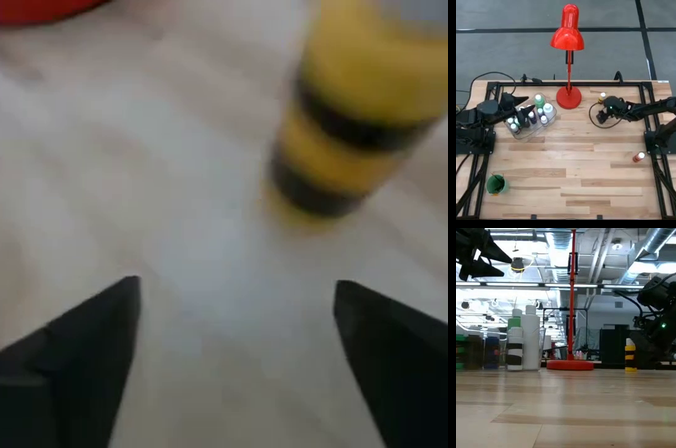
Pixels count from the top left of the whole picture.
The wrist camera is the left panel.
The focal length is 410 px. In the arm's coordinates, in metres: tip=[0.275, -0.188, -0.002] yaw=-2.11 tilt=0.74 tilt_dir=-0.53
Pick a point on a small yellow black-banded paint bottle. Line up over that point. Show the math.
Small yellow black-banded paint bottle: pixel (378, 106)
Spot straight below the gripper: (237, 304)
Offset right in the image ≈ 0.025 m
Offset up in the image ≈ 0.029 m
Image right, in the arm's axes = (cos(yaw), sin(yaw)) = (cos(-2.11), sin(-2.11)) = (-0.513, -0.858)
Image up, in the arm's axes = (-sin(yaw), cos(yaw)) = (0.858, -0.513)
Move = offset right × image right + offset up × image up = 0.025 × (-0.513, -0.858) + 0.029 × (0.858, -0.513) = (0.012, -0.036) m
New position = tip + move = (0.275, -0.188) + (0.012, -0.036) = (0.287, -0.224) m
Distance to move = √(0.012² + (-0.036)²) = 0.038 m
Already lined up (within 0.02 m)? 0.038 ≥ 0.02, so no
